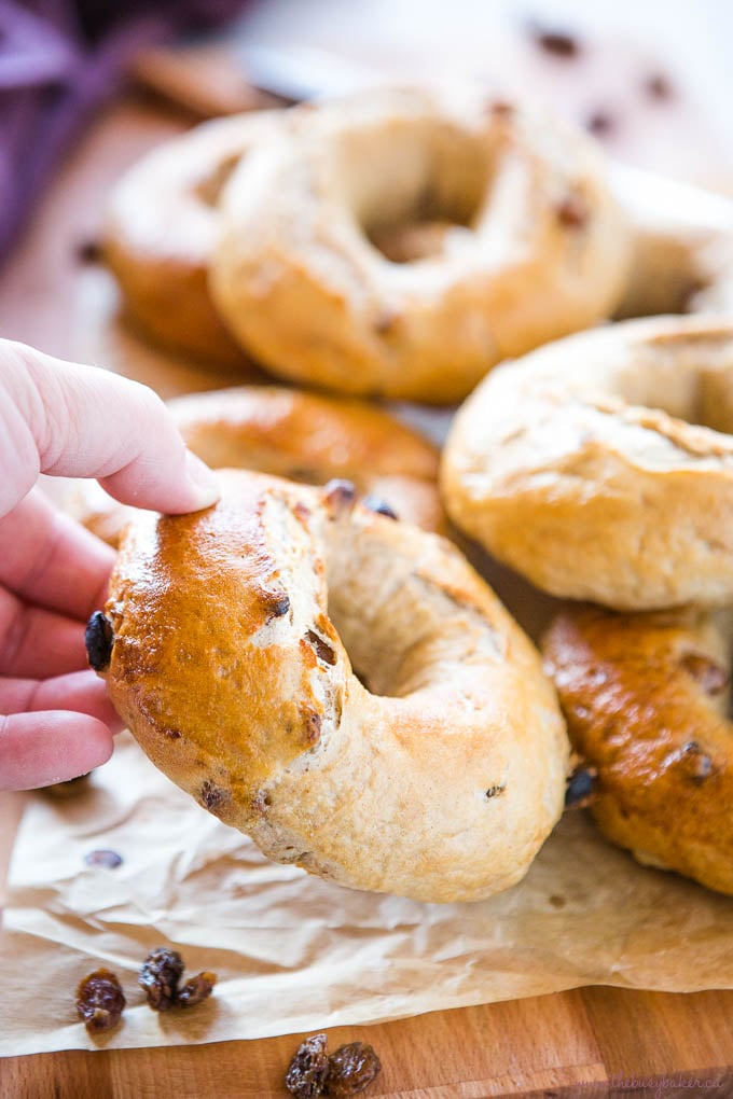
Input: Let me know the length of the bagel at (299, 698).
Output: 9.3 centimeters
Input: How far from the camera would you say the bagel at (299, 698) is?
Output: 27.0 centimeters
